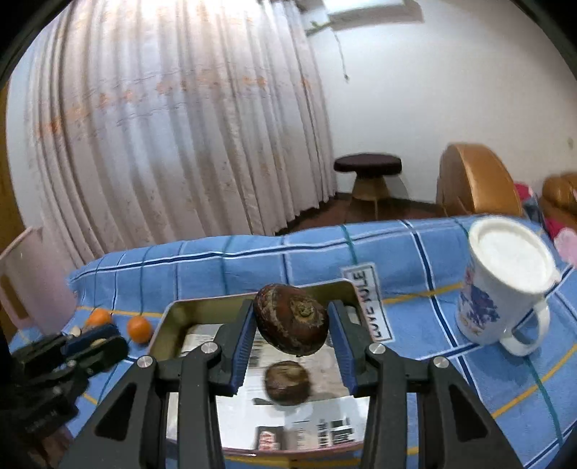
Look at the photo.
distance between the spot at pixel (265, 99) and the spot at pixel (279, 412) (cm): 182.0
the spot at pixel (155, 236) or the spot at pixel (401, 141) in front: spot at pixel (155, 236)
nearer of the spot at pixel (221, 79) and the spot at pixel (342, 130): spot at pixel (221, 79)
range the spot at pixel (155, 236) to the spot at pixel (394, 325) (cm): 118.6
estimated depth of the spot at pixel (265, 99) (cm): 142.4
